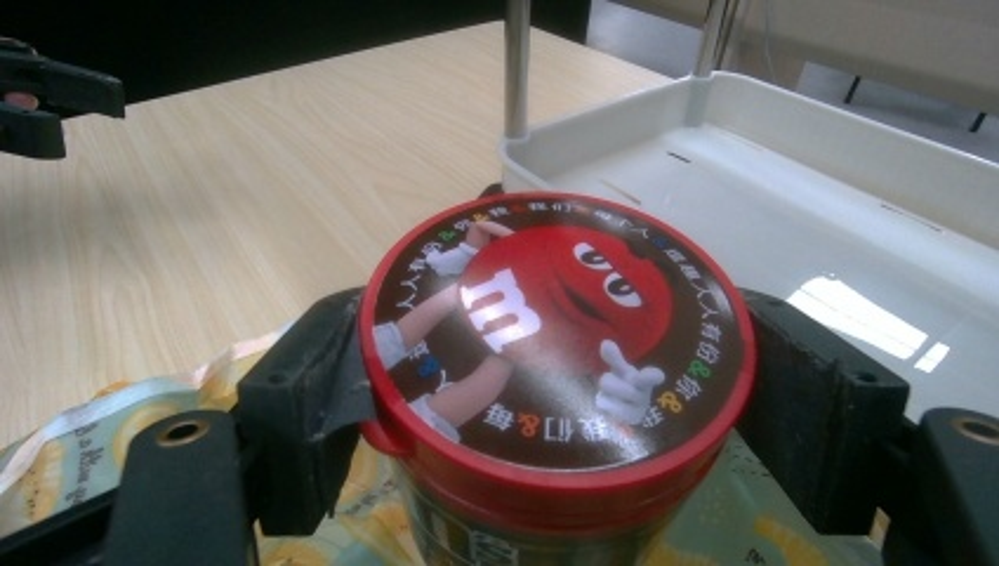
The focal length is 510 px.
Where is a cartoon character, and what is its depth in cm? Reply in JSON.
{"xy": [564, 300], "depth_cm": 8.2}
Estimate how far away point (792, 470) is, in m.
0.07
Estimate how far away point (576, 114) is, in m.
0.31
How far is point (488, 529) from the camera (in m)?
0.07
